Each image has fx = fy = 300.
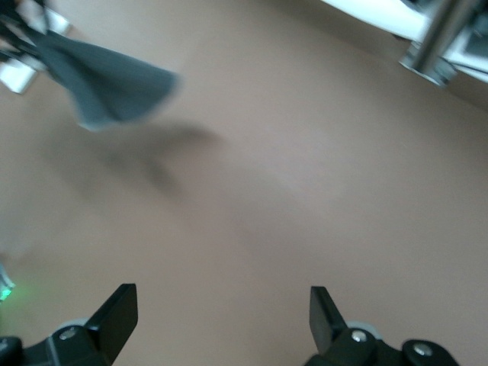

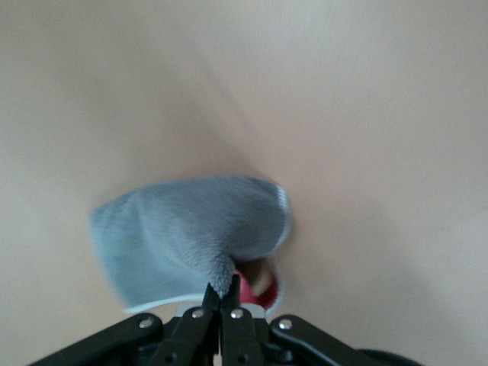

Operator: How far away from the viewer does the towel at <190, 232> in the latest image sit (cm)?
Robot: Around 20.8 centimeters
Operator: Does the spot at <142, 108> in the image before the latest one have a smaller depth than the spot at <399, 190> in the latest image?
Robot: No
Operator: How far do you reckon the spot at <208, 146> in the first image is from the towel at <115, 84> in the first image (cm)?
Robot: Around 20.9 centimeters
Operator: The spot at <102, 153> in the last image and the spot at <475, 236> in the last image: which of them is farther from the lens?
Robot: The spot at <102, 153> in the last image
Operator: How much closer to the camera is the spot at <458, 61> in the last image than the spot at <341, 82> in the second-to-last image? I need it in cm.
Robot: 36.4 centimeters
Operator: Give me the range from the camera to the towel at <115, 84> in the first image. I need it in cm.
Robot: Around 49.3 centimeters
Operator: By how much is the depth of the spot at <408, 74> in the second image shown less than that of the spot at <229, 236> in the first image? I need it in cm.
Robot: 36.3 centimeters
